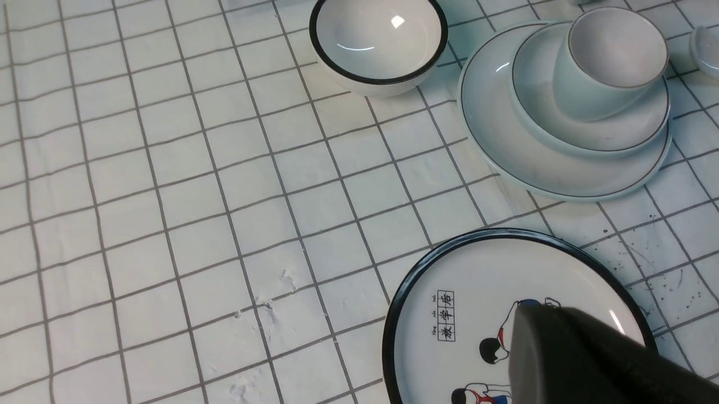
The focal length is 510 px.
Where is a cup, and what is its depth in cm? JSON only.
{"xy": [613, 56], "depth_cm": 39.0}
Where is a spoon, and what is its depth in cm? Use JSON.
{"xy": [702, 40], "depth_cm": 46.4}
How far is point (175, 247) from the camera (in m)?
0.390
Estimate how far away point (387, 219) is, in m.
0.407
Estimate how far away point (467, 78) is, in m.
0.443
